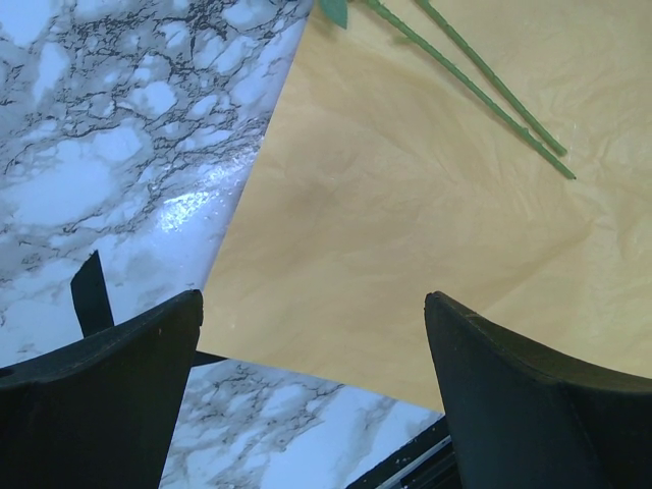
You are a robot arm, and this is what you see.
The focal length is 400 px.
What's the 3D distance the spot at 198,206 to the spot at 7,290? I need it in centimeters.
15.8
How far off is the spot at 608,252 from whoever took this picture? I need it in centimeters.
34.9
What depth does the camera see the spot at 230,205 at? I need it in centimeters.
30.5
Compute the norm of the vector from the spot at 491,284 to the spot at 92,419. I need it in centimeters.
32.0
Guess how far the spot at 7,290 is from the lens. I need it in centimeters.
29.9
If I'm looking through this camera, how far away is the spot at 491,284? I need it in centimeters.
34.0
